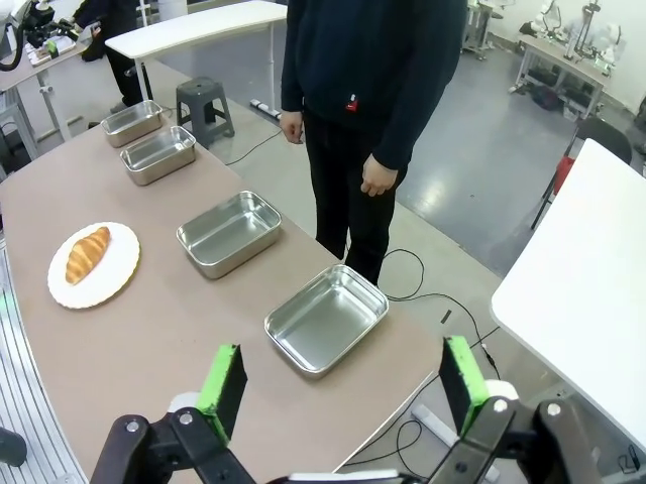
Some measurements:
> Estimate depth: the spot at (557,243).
778 mm.
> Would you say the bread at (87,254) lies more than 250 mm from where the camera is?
Yes.
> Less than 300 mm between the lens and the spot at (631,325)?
No.
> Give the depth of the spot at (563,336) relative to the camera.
613 mm.
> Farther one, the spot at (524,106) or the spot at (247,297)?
The spot at (524,106).
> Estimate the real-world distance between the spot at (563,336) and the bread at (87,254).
976 mm.
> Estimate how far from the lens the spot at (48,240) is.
692 mm.
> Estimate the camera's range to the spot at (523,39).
3003 mm.
